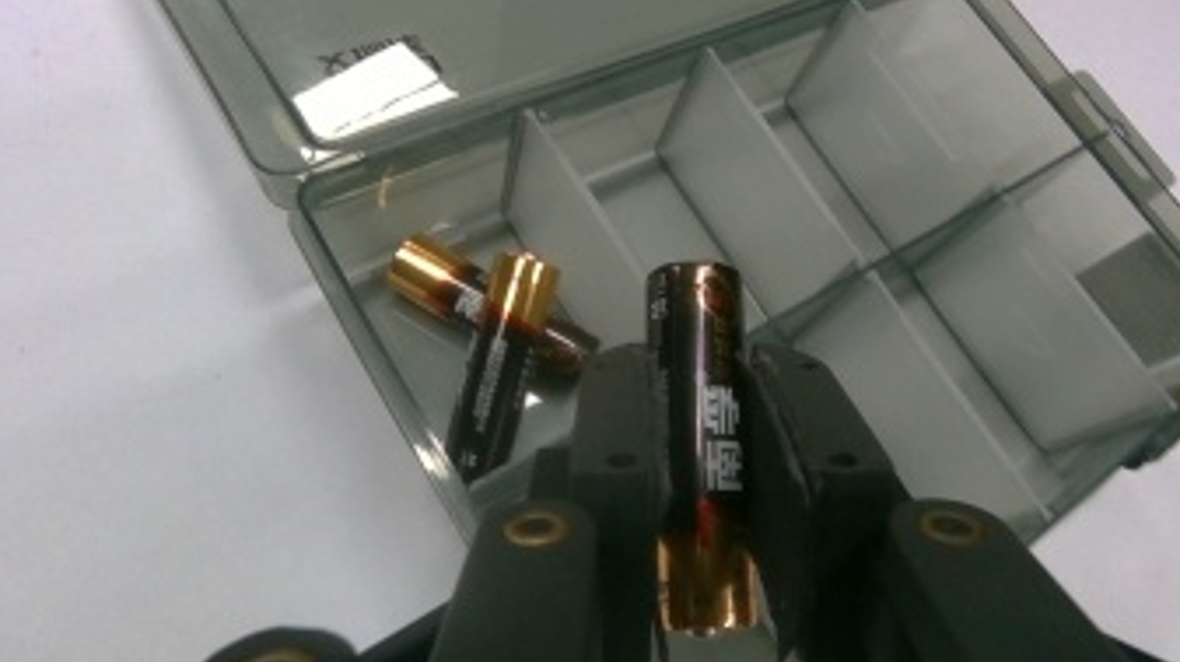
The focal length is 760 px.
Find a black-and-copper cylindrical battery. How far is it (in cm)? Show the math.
Position in the image: (695, 323)
Opposite edges: (695, 263), (709, 630)
Span in the image = √((709 - 695)² + (630 - 263)²) = 367 px
Real span ≈ 5.1 cm
Distance from the camera = focal length × real span / span in the image = 760 × 5.1 / 367 = 10.6 cm
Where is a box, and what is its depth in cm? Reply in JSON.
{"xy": [793, 110], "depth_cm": 22.7}
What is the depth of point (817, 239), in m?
0.172
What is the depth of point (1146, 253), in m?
0.207
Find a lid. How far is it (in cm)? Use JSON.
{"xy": [362, 40], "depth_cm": 20.1}
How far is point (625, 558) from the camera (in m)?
0.074
